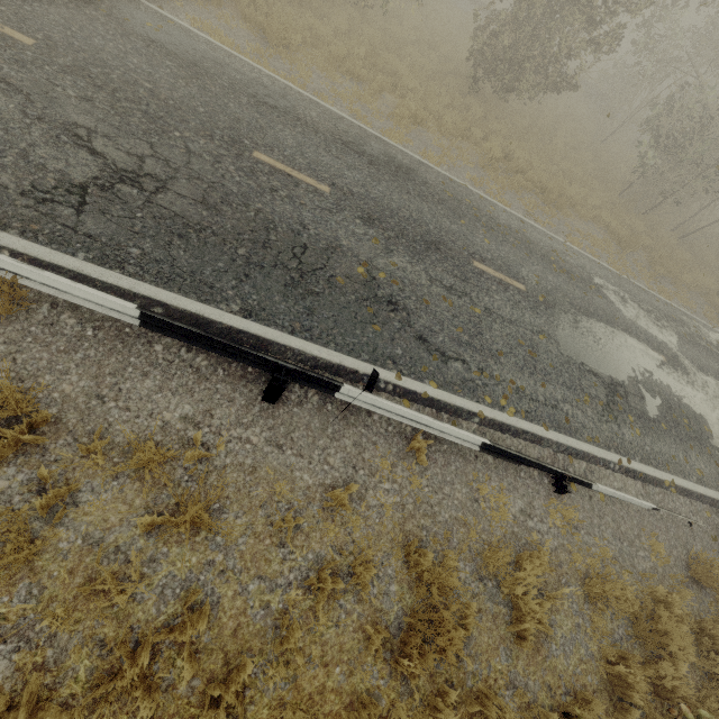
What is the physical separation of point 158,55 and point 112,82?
1593mm

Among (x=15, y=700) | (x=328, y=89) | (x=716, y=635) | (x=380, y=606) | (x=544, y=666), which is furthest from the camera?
(x=328, y=89)

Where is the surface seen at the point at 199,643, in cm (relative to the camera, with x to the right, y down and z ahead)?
(-145, 258, 327)

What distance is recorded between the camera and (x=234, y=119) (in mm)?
6871

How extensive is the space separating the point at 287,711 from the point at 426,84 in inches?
682

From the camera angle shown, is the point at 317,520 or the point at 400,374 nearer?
the point at 317,520

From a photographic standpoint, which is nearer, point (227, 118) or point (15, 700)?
point (15, 700)

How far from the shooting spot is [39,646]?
2867mm

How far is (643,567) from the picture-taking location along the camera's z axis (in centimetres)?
604

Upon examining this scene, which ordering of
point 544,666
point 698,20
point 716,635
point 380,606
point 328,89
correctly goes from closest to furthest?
point 380,606 → point 544,666 → point 716,635 → point 328,89 → point 698,20

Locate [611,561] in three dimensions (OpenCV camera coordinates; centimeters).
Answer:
(406, 325, 579)

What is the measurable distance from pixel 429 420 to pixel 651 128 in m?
19.9

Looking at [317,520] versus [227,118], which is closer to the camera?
[317,520]

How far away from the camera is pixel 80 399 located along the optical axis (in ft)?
12.4

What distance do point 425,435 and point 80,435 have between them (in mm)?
4243

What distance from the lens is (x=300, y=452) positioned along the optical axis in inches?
177

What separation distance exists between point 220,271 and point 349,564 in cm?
416

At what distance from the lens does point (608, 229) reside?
14289 mm

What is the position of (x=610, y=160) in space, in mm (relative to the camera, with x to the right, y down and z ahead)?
(14165, -11250, 20281)

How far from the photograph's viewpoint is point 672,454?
7797 mm

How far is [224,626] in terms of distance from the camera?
133 inches

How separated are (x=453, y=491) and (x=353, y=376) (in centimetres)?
219

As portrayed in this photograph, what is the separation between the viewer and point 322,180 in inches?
280
